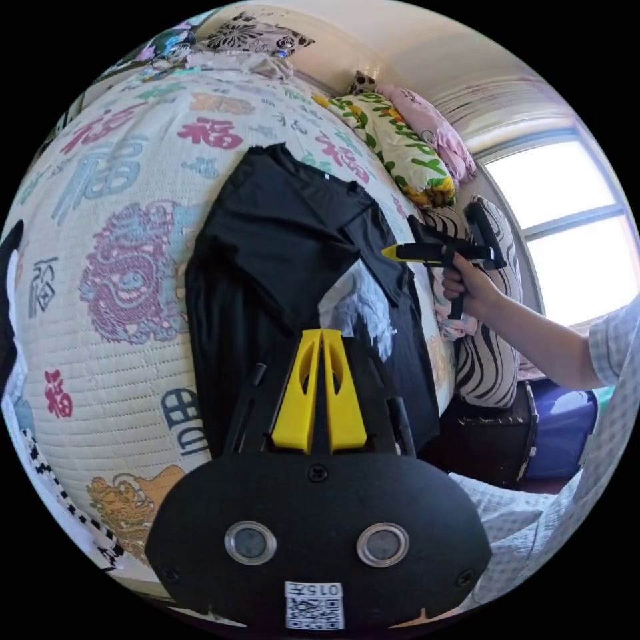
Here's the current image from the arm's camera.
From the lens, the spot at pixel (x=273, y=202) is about 251 millimetres away.
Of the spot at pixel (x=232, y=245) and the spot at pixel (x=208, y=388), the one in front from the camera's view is the spot at pixel (x=208, y=388).
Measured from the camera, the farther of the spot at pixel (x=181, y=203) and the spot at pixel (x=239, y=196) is the spot at pixel (x=239, y=196).
